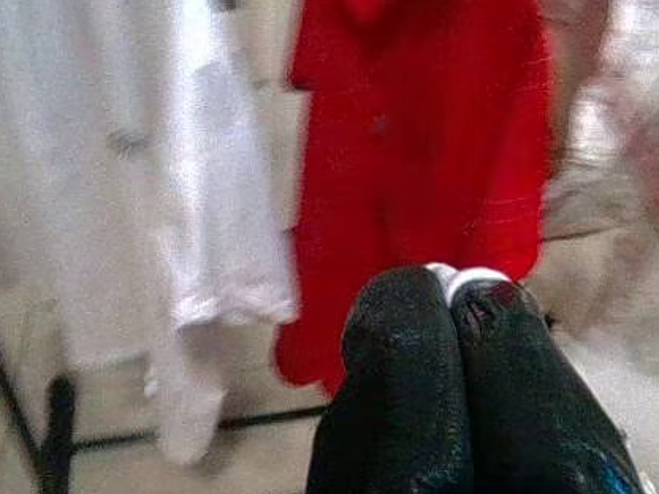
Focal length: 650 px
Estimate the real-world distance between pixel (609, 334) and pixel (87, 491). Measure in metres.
Approximately 0.716m.

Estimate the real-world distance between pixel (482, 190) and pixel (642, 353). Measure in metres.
Approximately 0.352m.

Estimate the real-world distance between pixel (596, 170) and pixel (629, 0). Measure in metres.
Approximately 0.135m.

